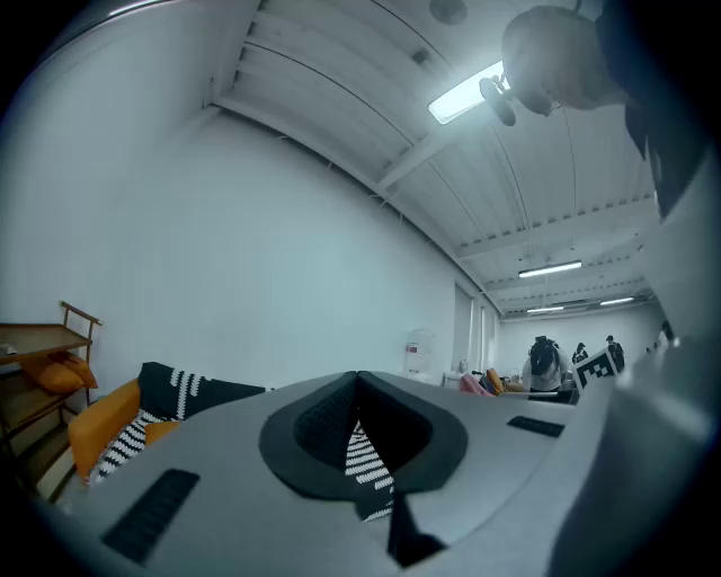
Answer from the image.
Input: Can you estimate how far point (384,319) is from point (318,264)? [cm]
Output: ~82.4 cm
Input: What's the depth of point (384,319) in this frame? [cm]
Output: 163.7 cm, roughly.
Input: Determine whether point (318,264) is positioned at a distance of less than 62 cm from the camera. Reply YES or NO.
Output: NO.
